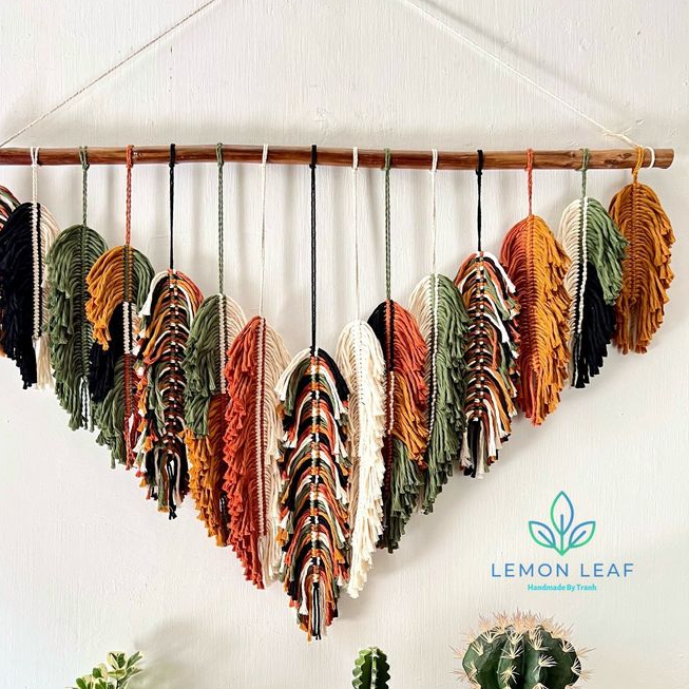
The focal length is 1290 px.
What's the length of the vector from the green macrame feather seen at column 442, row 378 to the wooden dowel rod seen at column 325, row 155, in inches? 11.9 inches
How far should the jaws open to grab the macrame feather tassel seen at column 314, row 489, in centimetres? 7.5 centimetres
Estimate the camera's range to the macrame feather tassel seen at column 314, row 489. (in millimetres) 1513 millimetres
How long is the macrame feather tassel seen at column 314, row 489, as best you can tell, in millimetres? 339 millimetres
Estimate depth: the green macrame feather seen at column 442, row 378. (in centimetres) 152.2 centimetres
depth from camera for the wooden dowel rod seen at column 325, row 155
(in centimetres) 153.6 centimetres
